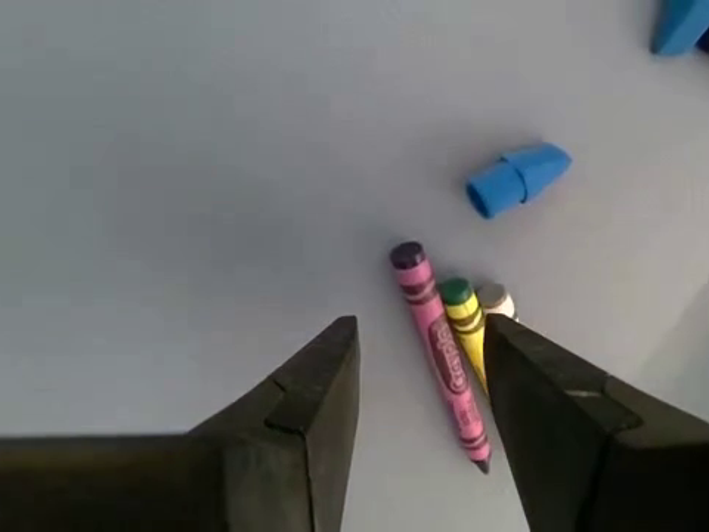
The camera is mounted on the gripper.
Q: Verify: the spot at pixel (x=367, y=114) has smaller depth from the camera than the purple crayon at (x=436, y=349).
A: yes
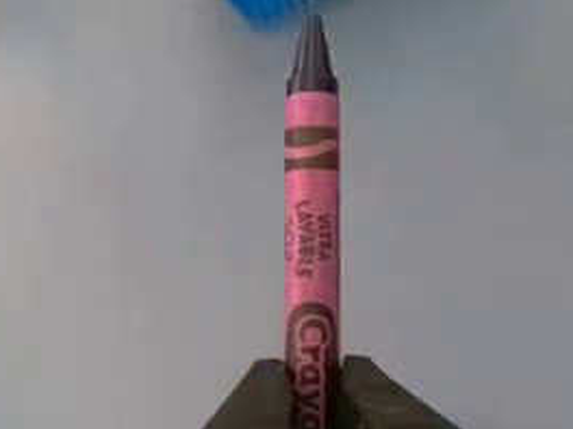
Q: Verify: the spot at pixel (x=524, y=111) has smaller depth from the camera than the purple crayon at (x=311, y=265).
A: no
